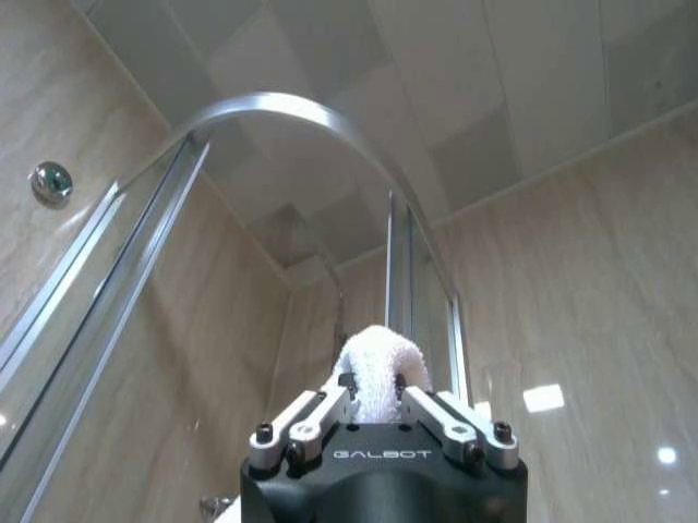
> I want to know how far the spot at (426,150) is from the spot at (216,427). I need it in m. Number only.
1.012
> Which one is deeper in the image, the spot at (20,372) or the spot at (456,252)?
spot at (456,252)
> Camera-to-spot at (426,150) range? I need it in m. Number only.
1.225
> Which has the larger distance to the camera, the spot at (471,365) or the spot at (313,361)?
spot at (313,361)
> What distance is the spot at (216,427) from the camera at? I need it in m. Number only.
1.176
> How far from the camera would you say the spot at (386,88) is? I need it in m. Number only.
1.118
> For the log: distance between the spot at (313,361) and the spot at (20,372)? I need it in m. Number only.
0.856
